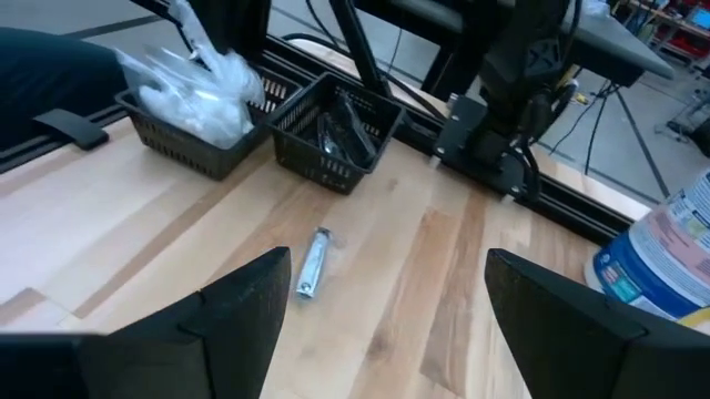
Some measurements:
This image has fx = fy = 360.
* **distance camera to the spot at (164, 82):** 301 mm.
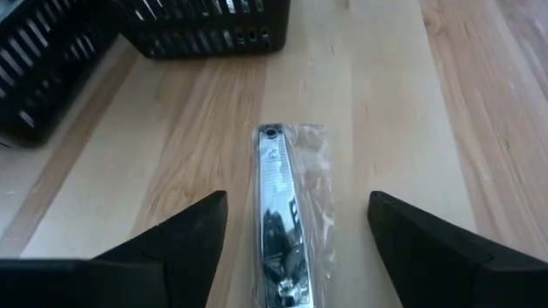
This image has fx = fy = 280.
* **distance camera to the spot at (88, 93):** 150 mm.
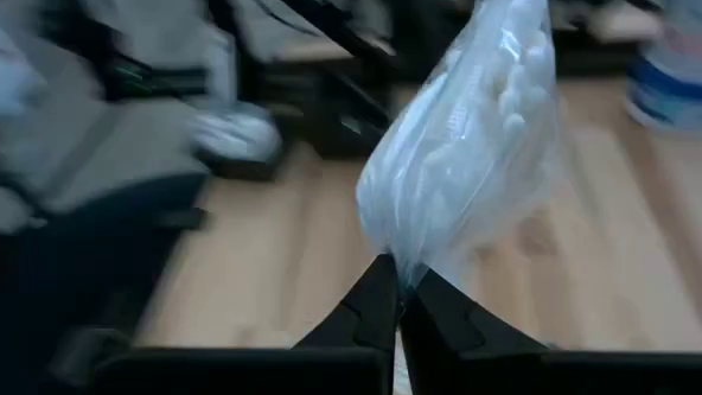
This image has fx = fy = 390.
* **distance camera to the spot at (219, 333):** 367 mm.
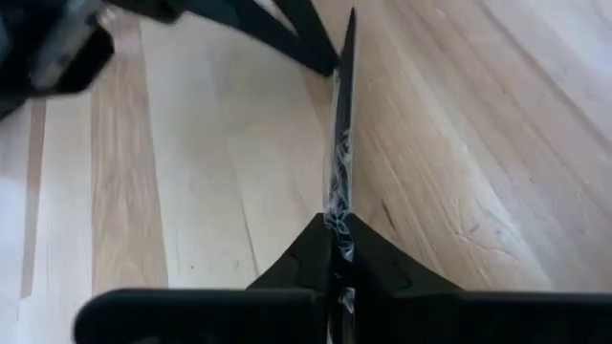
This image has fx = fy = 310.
* **distance camera to the spot at (533, 246):** 85 mm.
